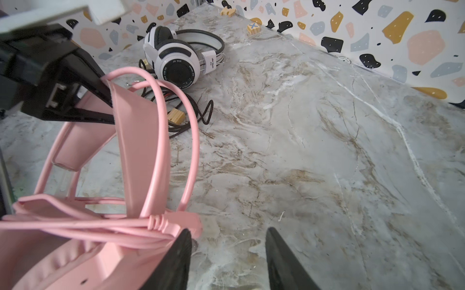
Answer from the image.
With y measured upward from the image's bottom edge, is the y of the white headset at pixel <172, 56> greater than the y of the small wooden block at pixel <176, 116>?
yes
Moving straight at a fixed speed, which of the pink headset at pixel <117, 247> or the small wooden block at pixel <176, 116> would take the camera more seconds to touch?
the small wooden block
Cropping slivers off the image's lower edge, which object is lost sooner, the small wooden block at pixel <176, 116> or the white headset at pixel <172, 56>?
the small wooden block
